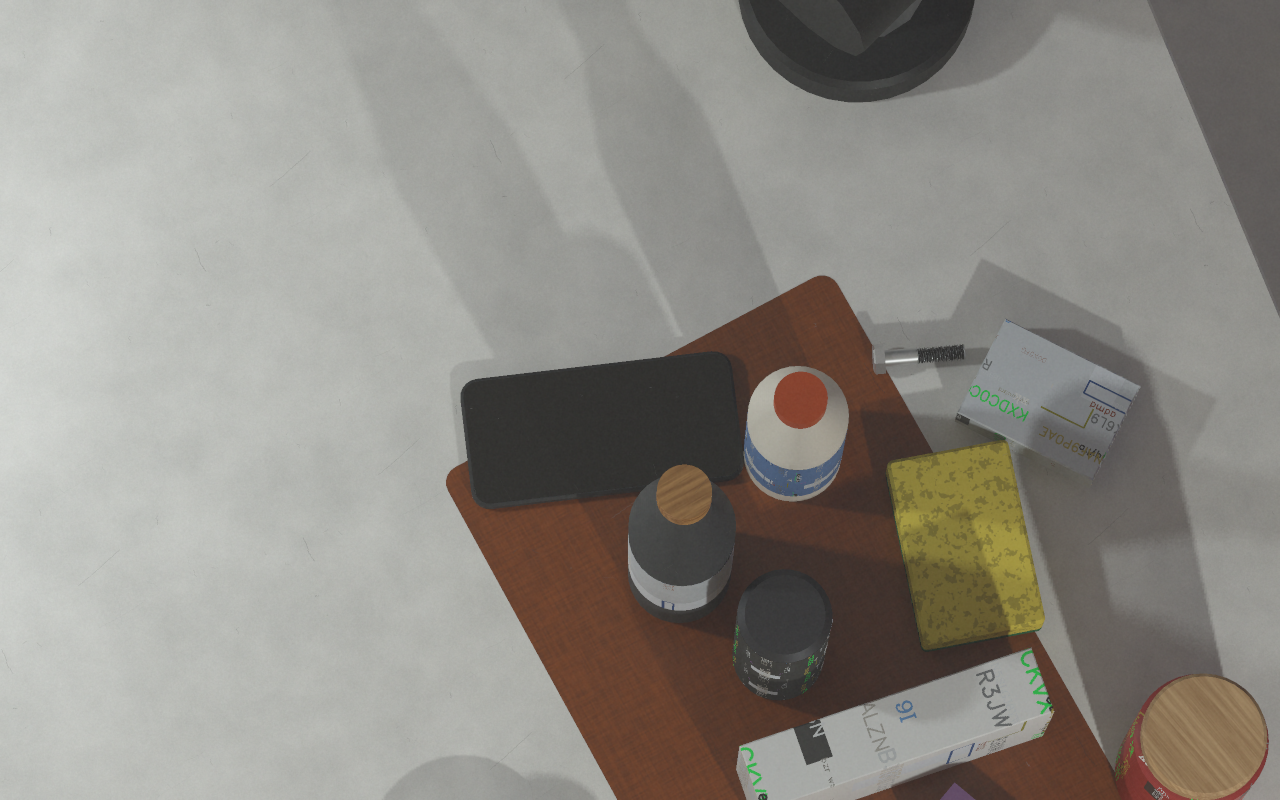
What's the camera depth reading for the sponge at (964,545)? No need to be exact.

approx. 318cm

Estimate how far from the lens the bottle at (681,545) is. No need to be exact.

approx. 303cm

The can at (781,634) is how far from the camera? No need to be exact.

approx. 306cm

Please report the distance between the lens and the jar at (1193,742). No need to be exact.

approx. 303cm

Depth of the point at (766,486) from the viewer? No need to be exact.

approx. 319cm

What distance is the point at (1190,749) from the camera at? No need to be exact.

approx. 303cm

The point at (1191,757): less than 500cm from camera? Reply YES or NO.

YES

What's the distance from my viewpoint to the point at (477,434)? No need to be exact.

approx. 321cm

